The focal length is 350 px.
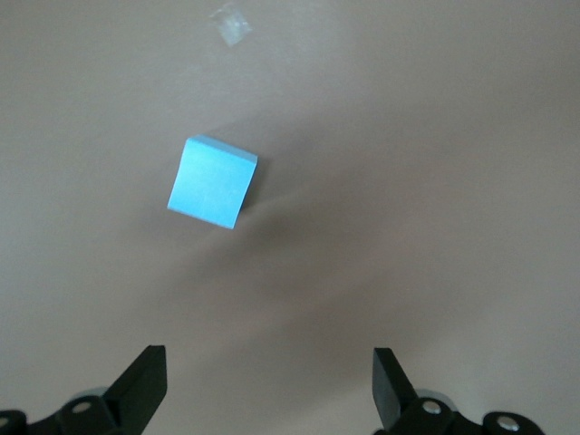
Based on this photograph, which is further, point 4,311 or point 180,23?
point 4,311

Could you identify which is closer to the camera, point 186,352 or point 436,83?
point 436,83

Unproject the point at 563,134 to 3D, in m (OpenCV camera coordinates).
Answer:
(0.290, -0.093, 0.373)

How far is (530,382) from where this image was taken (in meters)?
0.47

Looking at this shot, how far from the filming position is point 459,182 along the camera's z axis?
0.38m

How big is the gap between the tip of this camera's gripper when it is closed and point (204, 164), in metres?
0.18

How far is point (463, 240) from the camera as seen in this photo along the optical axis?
0.40 meters

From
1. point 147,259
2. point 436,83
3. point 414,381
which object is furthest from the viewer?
point 414,381

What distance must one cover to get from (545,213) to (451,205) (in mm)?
116

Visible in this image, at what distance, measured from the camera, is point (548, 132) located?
37.1 centimetres

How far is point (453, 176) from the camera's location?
37.4 centimetres

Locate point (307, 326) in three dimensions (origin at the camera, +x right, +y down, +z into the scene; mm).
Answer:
(17, 123, 410)

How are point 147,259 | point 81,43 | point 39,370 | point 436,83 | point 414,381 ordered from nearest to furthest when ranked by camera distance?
point 81,43, point 436,83, point 147,259, point 39,370, point 414,381

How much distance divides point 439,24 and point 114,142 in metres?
0.33

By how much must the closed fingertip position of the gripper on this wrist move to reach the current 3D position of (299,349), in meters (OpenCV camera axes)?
(0.018, 0.090, 0.254)

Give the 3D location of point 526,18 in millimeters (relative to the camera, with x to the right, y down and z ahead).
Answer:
(224, -195, 335)

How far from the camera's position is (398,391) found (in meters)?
0.12

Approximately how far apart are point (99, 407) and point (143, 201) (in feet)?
0.89

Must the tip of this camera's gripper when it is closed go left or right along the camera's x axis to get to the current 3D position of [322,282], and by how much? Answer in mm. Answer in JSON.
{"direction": "right", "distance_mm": 43}

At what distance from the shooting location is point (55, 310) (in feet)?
1.23

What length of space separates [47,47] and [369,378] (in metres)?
0.49

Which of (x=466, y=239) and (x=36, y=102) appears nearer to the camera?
(x=36, y=102)

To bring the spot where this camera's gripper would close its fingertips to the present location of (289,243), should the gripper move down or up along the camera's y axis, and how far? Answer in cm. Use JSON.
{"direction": "up", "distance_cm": 3.9}

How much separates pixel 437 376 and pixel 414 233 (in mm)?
204

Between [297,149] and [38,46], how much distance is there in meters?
0.24

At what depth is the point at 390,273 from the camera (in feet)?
1.31

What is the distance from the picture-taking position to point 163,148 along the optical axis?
13.25 inches
